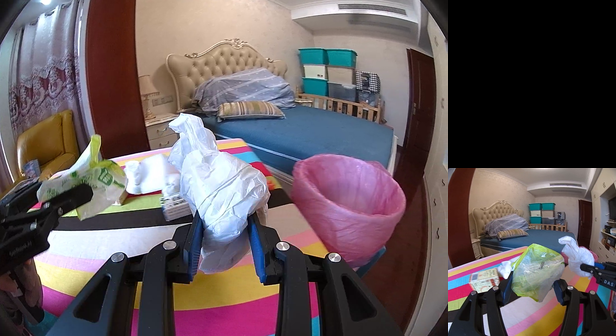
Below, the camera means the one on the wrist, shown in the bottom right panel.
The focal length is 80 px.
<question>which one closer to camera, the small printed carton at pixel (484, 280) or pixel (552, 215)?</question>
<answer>The small printed carton at pixel (484, 280).</answer>
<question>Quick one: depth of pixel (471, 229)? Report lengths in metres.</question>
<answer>1.411 m.</answer>
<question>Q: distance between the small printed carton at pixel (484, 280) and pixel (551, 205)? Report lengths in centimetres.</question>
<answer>348.5 cm.</answer>
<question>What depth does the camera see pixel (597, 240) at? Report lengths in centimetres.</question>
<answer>164.6 cm.</answer>
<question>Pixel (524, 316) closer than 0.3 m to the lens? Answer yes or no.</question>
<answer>Yes.</answer>
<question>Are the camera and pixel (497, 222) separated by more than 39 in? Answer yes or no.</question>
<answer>Yes.</answer>
